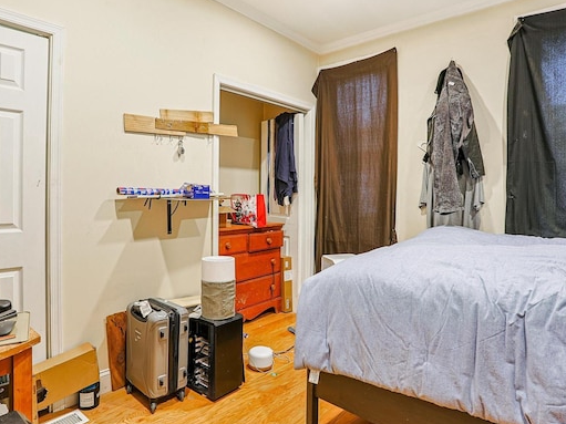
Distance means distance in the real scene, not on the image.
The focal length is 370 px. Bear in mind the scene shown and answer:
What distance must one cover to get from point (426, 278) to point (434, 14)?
97.9 inches

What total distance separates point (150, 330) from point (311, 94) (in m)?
2.62

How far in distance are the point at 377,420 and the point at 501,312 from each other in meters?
0.71

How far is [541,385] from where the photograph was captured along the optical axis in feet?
3.60

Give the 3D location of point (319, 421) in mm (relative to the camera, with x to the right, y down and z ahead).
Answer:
(186, 1051, 1907)

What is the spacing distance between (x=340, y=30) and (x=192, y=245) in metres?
2.28

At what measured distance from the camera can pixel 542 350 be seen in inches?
43.2

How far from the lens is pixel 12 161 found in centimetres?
191

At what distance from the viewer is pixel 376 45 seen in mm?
3319

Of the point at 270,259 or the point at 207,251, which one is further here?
the point at 270,259

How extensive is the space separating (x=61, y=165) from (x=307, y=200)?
7.33ft

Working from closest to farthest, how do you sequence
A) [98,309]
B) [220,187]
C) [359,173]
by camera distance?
[98,309]
[359,173]
[220,187]

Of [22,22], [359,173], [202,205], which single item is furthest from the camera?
[359,173]

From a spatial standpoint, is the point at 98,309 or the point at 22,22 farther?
the point at 98,309

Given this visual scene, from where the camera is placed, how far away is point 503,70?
2.65 m

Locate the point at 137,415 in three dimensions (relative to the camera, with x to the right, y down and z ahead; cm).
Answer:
(-74, 105, 198)

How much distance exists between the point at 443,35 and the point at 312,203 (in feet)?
6.04

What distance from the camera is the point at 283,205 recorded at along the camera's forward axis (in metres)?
3.92

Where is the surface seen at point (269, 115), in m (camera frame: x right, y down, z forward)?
(-0.15, -1.11, 4.28)

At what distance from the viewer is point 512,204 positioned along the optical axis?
2.59 metres

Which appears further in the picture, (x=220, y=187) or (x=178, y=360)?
(x=220, y=187)

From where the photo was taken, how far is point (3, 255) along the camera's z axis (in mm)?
1893

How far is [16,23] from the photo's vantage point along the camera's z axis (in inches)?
72.4
